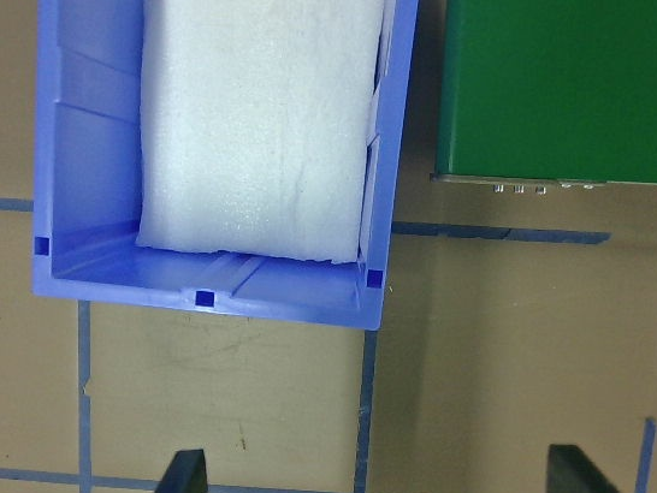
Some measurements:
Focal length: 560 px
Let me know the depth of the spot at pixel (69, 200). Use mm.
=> I'd say 331 millimetres.
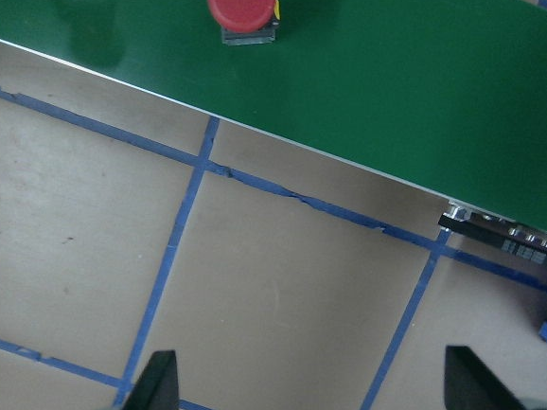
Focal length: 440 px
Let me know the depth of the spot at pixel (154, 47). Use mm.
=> I'd say 316 millimetres.
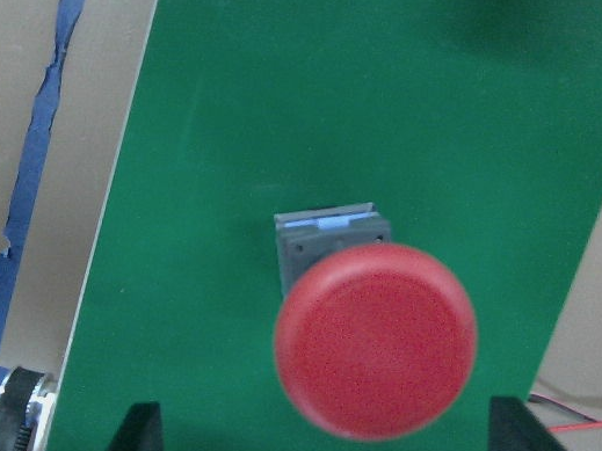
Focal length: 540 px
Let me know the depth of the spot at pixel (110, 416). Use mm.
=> I'd say 172 millimetres.
